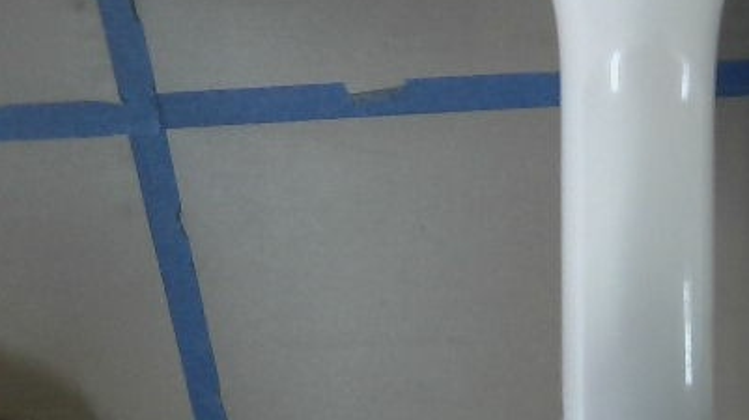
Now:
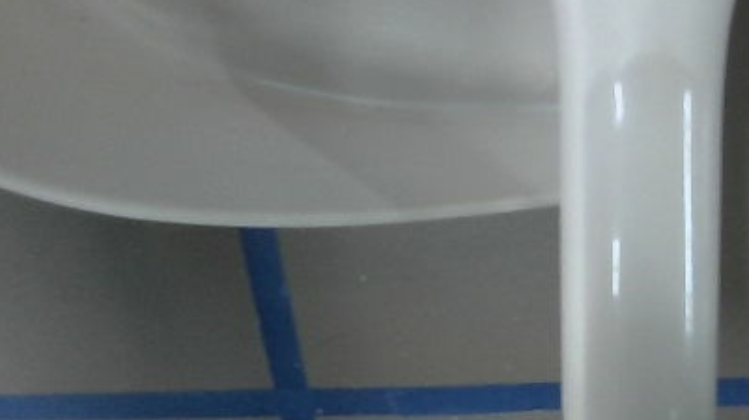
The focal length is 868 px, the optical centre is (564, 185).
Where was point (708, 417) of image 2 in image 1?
moved
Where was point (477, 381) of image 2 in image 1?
out of view
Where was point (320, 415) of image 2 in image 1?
out of view
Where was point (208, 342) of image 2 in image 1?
out of view
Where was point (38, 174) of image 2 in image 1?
out of view
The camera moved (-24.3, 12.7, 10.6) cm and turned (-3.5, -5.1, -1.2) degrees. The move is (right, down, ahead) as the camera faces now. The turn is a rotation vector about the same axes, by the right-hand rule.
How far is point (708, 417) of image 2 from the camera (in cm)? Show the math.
Match in image 1: it moved, so can't triangulate
Depth by eye ≈ 13.3 cm
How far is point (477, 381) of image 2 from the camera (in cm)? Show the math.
Match in image 1: out of view, so can't triangulate
Depth by eye ≈ 23.9 cm
